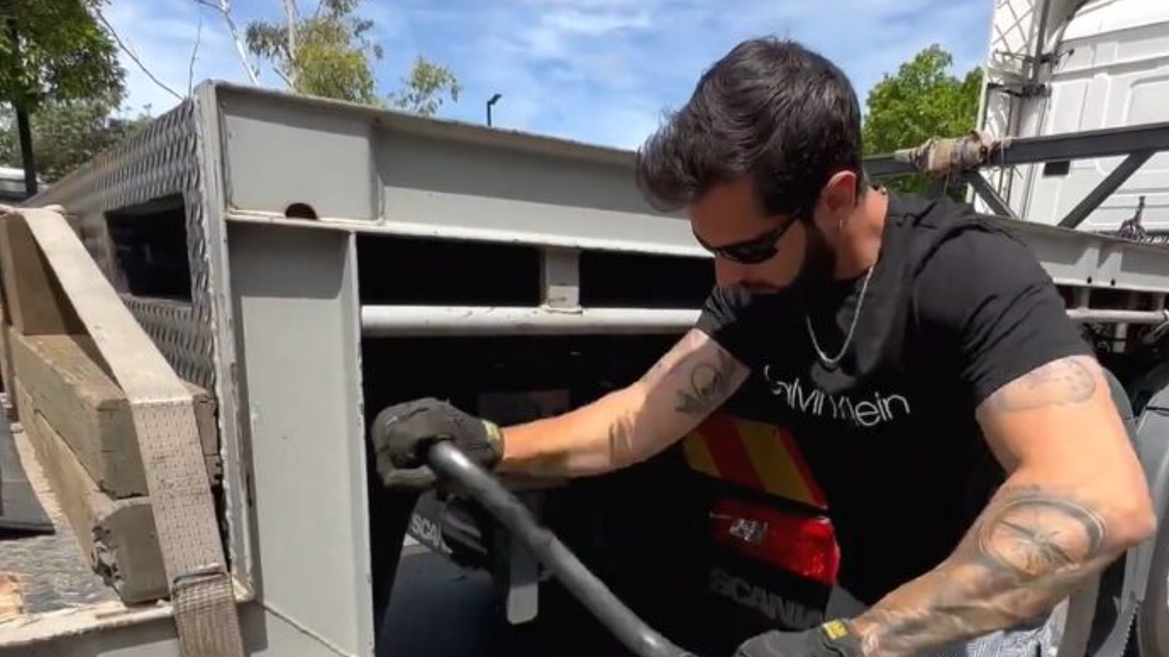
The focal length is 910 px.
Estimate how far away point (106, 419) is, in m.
1.312
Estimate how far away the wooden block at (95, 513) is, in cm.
123.5
